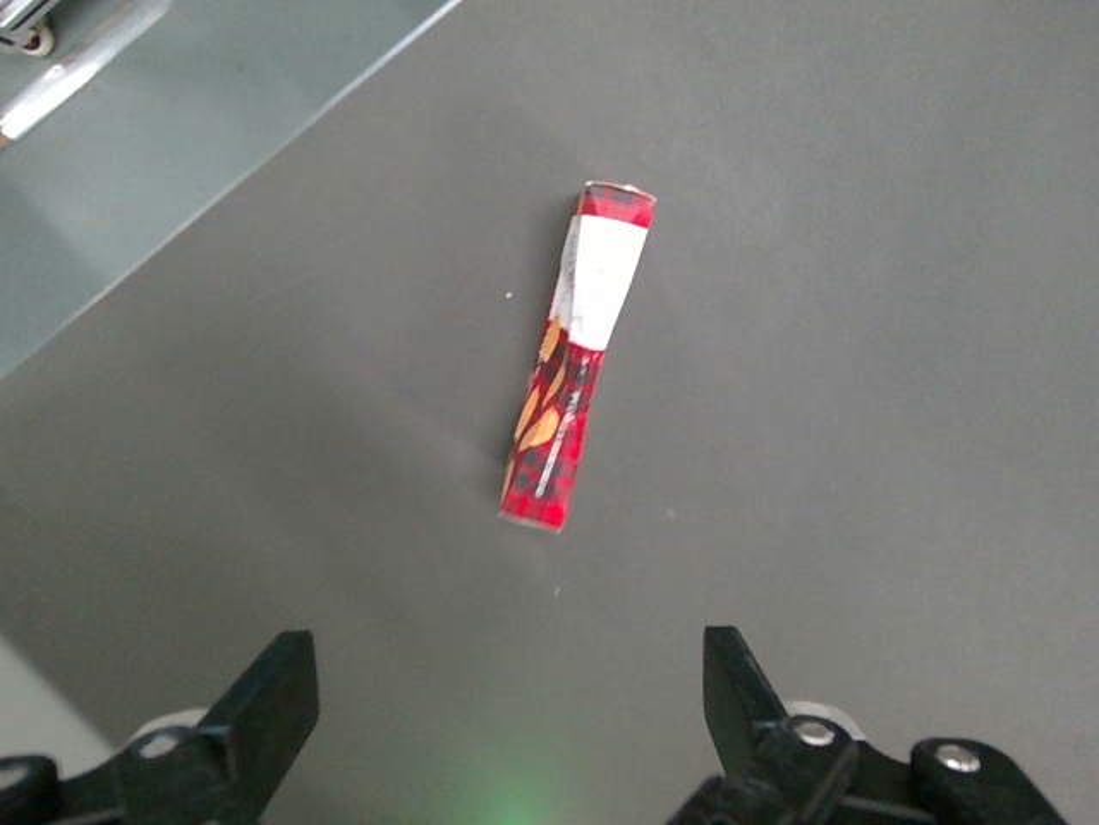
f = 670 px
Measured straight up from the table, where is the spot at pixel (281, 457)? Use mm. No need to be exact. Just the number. 0
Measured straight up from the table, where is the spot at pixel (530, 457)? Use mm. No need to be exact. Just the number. 103
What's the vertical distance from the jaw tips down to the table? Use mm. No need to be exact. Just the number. 353
